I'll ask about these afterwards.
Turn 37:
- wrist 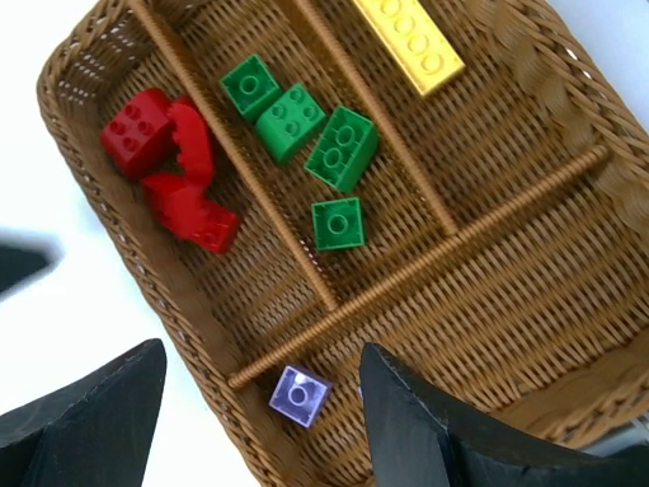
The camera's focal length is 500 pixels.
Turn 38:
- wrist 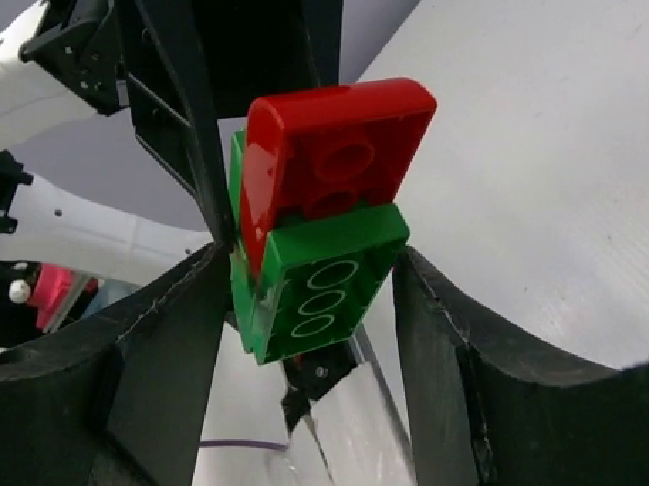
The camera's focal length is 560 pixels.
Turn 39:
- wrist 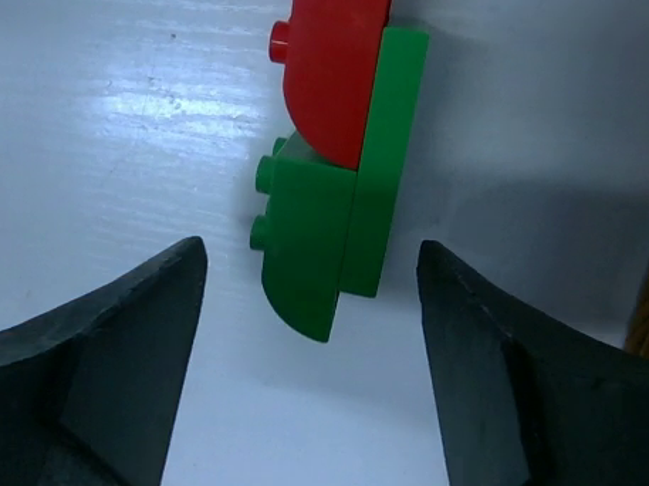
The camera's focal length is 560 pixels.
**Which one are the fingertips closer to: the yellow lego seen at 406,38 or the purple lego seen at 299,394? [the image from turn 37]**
Pretty sure it's the purple lego.

